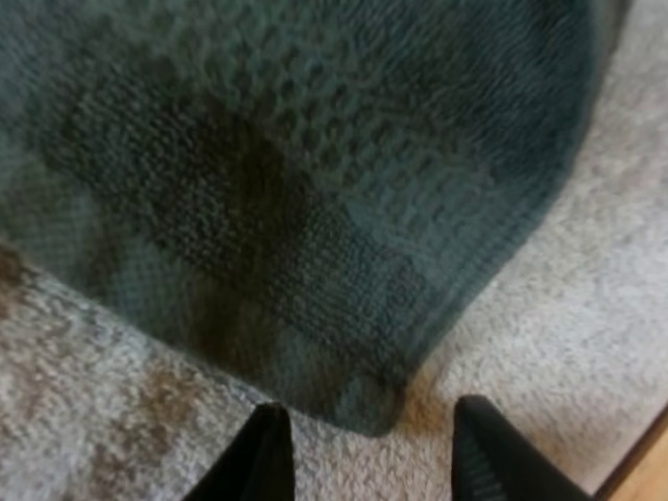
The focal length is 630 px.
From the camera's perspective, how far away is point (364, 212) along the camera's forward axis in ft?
0.45

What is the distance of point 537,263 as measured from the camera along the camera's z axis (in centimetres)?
15.9

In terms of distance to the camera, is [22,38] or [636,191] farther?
[636,191]

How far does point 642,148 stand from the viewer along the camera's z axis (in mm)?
162

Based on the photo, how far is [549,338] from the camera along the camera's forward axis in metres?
0.16

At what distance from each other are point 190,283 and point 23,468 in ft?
0.17

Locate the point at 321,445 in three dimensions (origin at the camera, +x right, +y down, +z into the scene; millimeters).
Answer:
(-6, 42, 147)

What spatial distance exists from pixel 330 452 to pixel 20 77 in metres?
0.10

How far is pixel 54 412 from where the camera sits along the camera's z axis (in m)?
0.13

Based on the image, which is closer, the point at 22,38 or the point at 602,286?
the point at 22,38

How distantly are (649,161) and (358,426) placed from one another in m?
0.10

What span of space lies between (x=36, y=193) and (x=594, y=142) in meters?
0.13

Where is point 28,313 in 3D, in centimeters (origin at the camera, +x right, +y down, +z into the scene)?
(-6.3, 1.0, 12.6)

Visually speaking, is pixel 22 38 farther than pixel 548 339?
No

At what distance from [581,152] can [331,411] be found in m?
0.09

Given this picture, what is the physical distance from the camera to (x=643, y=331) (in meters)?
0.17

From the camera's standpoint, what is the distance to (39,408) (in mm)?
131

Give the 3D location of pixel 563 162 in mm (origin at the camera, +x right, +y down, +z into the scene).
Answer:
(51, -24, 152)

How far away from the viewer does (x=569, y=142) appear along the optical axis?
6.00 inches

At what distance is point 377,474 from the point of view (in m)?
0.15
